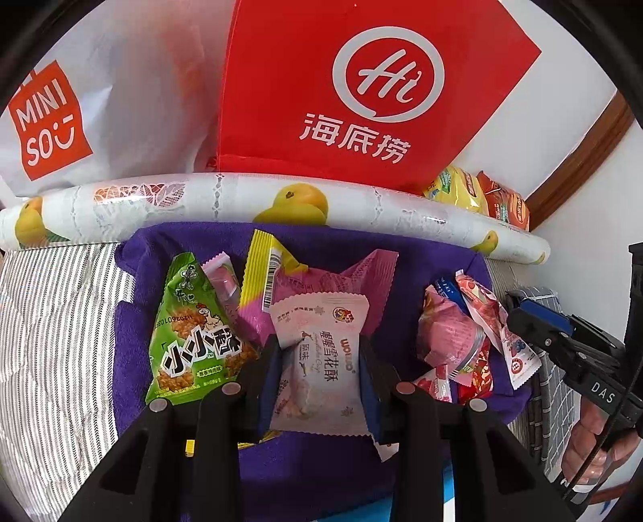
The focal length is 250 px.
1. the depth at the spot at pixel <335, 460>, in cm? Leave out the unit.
14.6
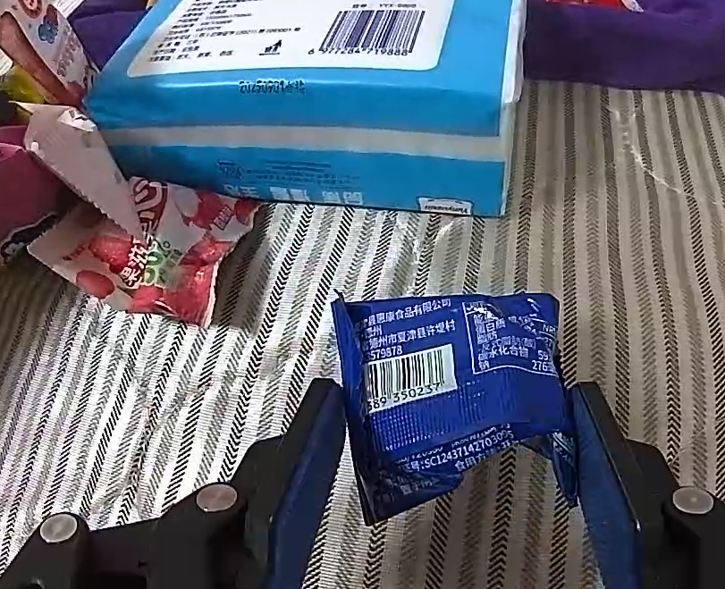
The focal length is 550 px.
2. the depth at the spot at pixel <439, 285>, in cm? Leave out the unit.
17.5
